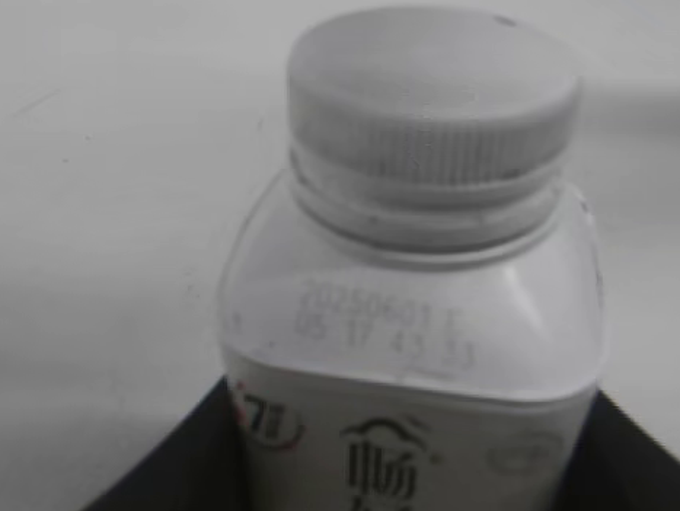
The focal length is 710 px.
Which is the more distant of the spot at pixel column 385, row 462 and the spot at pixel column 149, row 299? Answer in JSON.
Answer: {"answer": "spot at pixel column 149, row 299"}
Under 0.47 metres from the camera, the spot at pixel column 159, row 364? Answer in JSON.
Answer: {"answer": true}
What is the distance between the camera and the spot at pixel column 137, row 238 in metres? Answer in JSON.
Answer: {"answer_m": 0.273}
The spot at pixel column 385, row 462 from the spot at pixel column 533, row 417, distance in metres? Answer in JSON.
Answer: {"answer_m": 0.020}
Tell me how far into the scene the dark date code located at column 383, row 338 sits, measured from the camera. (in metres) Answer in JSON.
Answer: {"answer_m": 0.089}
